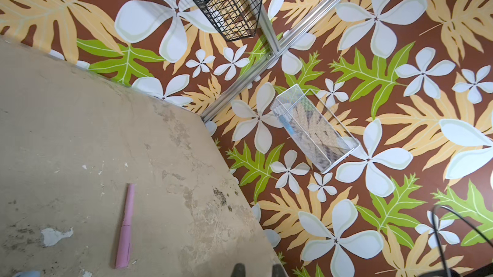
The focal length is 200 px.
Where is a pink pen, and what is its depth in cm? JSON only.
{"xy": [123, 252], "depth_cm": 28.6}
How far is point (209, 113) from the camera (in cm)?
87.2
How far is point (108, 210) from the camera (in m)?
0.313
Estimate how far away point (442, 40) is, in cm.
61.4
